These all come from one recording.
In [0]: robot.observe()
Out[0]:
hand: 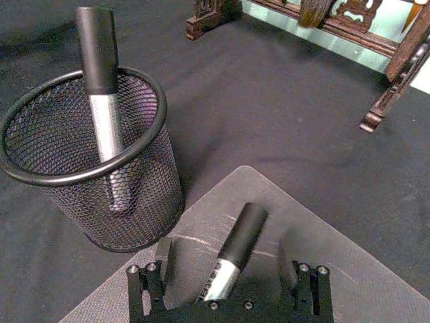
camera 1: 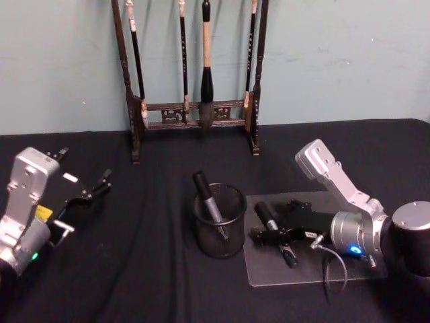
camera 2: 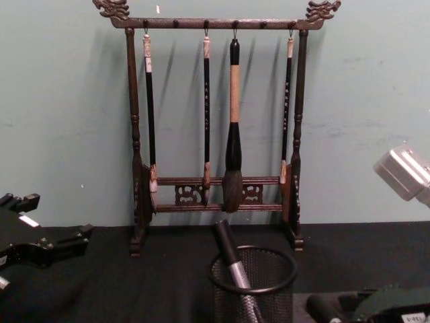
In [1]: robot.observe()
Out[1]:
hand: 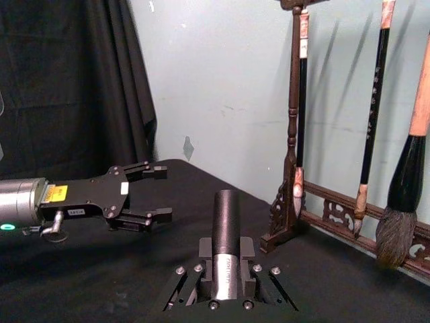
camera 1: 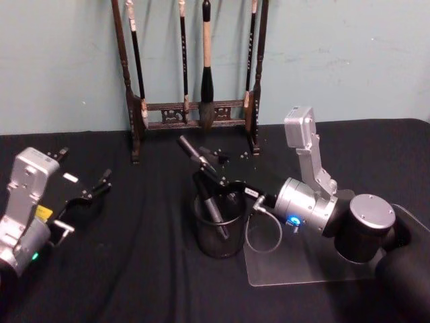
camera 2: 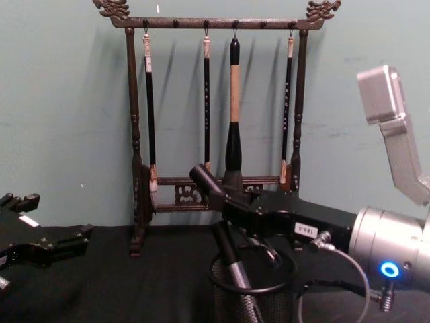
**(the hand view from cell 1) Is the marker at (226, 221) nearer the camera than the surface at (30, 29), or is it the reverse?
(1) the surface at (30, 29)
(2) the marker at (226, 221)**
(2) the marker at (226, 221)

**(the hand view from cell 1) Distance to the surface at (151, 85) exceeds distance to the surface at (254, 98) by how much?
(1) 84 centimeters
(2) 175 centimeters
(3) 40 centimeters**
(3) 40 centimeters

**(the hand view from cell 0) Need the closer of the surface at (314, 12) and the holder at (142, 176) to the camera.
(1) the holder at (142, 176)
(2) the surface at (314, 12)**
(1) the holder at (142, 176)

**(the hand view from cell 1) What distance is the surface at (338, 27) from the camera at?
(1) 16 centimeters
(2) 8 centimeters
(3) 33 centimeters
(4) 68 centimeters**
(3) 33 centimeters

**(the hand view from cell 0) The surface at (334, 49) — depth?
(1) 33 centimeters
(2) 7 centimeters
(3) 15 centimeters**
(1) 33 centimeters

